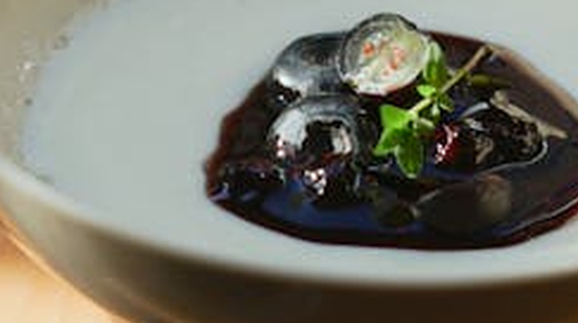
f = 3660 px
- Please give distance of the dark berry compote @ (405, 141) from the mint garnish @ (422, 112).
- About 0.7 centimetres
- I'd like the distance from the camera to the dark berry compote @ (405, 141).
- About 54.3 centimetres
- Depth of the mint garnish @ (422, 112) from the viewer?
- About 54.7 centimetres
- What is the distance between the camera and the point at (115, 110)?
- About 58.0 centimetres
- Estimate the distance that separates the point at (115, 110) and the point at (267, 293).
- About 9.0 centimetres
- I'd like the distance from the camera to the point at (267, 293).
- About 49.6 centimetres
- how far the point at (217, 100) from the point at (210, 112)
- About 0.4 centimetres
